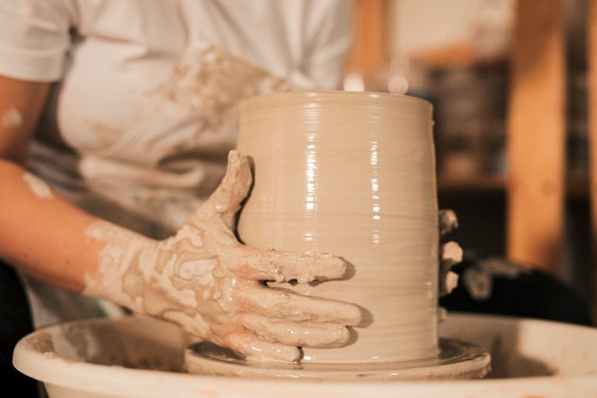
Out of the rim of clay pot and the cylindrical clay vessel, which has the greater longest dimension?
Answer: The cylindrical clay vessel
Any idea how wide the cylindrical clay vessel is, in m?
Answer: 0.156m
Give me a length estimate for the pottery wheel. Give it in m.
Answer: 0.233m
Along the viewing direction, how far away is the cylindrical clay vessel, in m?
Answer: 0.828m
